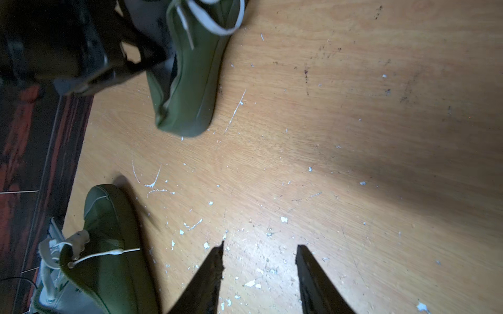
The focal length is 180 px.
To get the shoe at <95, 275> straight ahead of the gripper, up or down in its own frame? Down.
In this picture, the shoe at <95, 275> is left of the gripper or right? Left.
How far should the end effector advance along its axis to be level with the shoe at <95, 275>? Roughly 82 mm.
